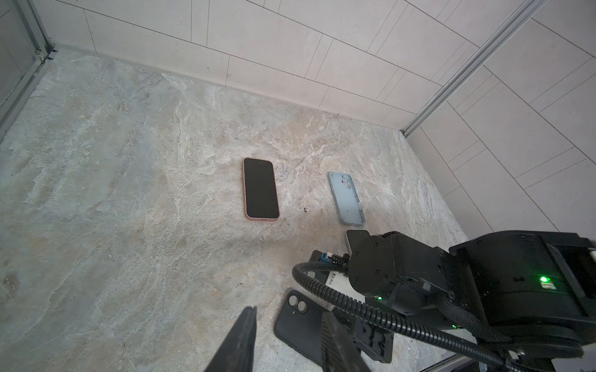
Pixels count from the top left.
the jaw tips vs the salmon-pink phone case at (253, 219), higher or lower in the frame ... Lower
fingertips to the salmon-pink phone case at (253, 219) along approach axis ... 0.297 m
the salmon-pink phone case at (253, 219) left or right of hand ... Left
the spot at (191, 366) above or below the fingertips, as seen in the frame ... Below
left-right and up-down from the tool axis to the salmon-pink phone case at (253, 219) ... Left: 0.064 m, down: 0.135 m
